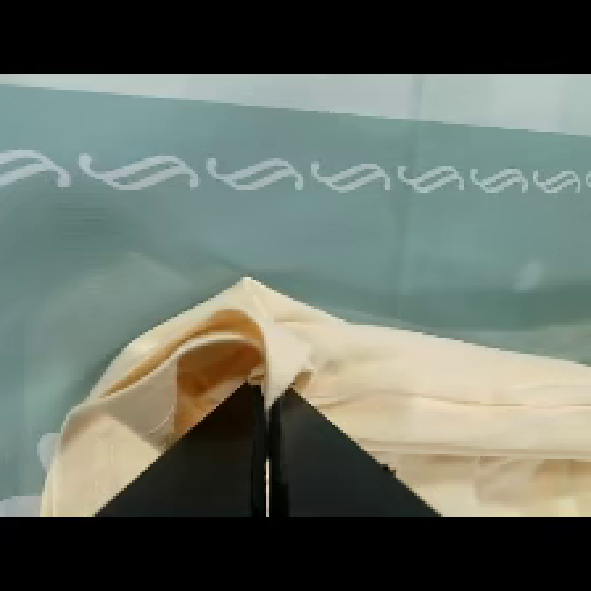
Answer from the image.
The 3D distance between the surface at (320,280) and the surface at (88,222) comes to 8 cm.
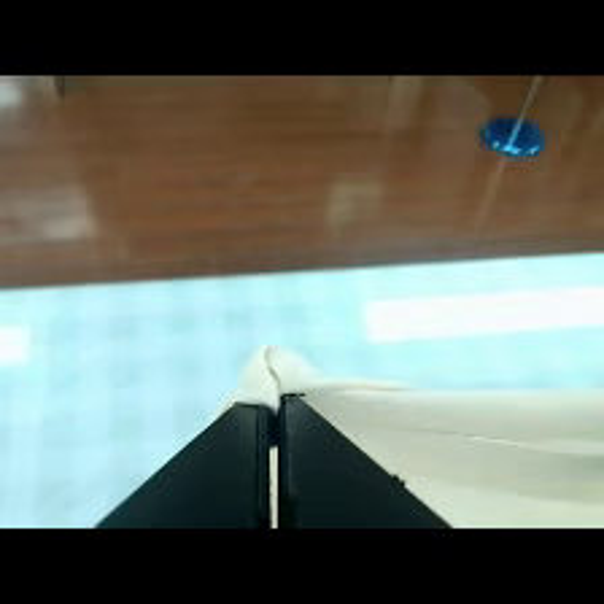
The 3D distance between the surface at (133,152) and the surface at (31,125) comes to 20 cm.
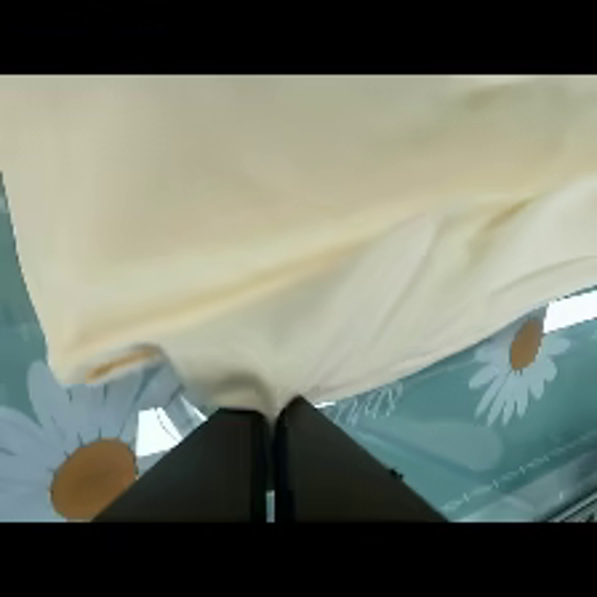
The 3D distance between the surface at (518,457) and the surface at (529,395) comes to 5 cm.
